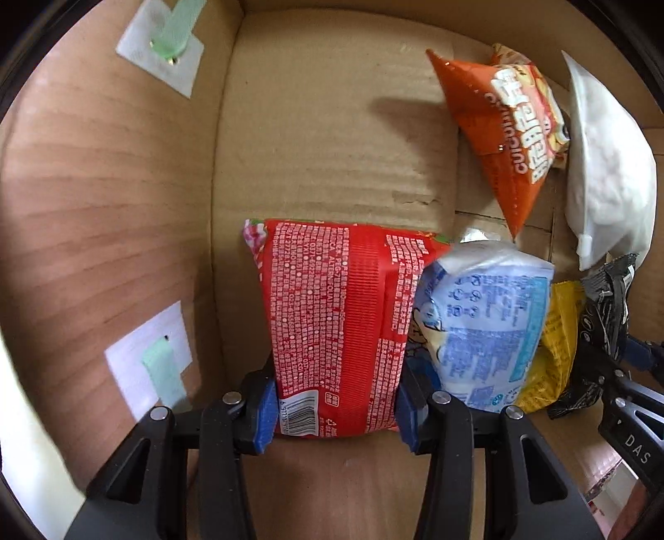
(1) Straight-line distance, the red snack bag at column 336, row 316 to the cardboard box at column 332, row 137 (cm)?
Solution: Approx. 6.9 cm.
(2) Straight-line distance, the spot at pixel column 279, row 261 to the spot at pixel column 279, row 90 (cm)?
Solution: Approx. 7.5 cm.
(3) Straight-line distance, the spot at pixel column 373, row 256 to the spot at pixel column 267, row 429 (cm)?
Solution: Approx. 6.3 cm.
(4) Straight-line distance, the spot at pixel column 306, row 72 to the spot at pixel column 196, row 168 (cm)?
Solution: Approx. 6.3 cm.
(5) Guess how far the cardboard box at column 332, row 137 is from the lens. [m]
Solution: Approx. 0.090 m.
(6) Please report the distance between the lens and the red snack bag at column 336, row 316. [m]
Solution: Approx. 0.077 m.
